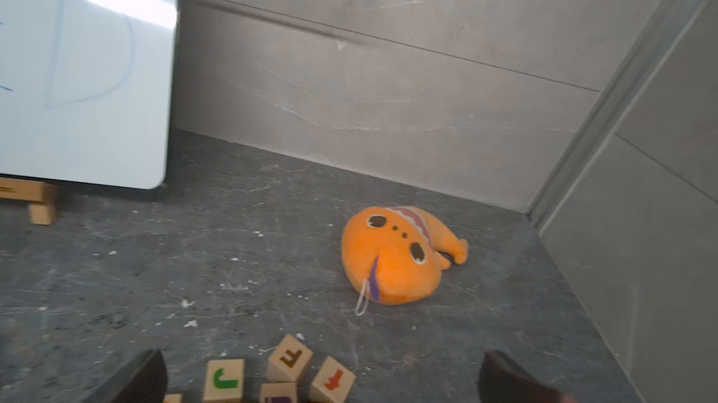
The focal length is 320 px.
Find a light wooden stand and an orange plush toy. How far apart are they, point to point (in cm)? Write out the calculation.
Light wooden stand: at (23, 188), depth ≈ 34.9 cm
Orange plush toy: at (394, 241), depth ≈ 35.8 cm
Difference in the image plane ≈ 40.4 cm
Depth difference = 35.8 - 34.9 = 0.9 cm
Distance = √(difference in the image plane² + depth difference²) = √(40.4² + 0.9²) = 40.4 cm
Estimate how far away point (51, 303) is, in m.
0.314
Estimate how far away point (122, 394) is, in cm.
7.2
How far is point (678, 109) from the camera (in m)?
0.450
